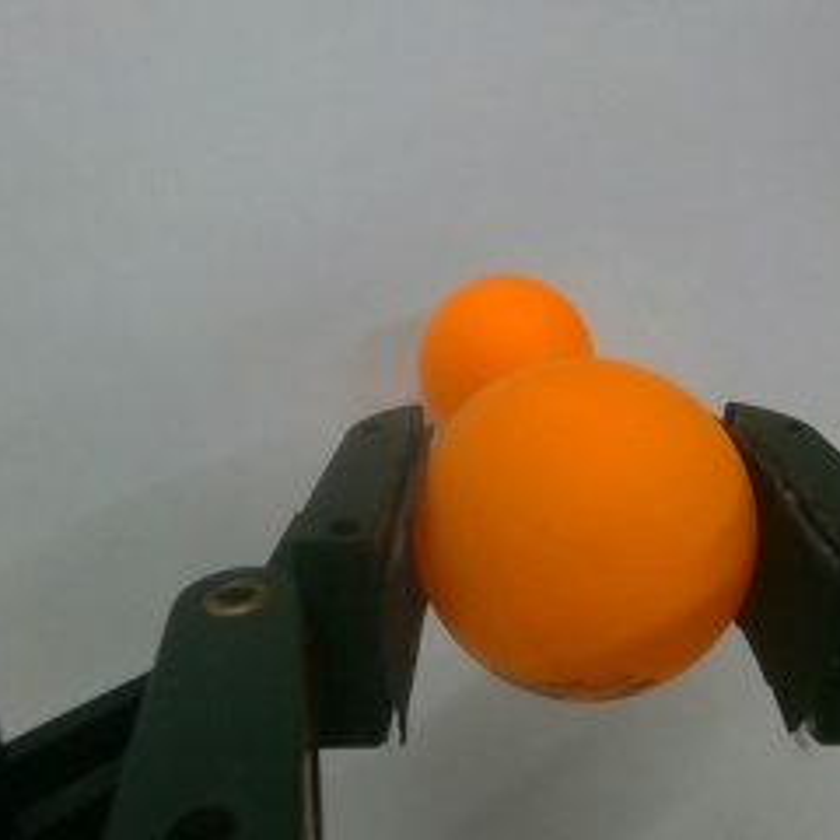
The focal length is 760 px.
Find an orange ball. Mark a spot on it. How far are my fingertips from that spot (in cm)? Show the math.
Where the fingertips would meet: at (565, 470), depth ≈ 11.4 cm
Orange ball: at (586, 519), depth ≈ 6.8 cm
Forward = object depth − fingertip depth = 6.8 − 11.4 = -4.6 cm
Right of the fingertips ≈ -0.2 cm
Down from the fingertips ≈ 0.1 cm
Total distance = √(forward² + right² + down²) = √((-4.6)² + (-0.2)² + 0.1²) = 4.6 cm
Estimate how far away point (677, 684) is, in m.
0.16
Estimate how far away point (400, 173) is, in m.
0.24
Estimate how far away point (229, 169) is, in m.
0.22
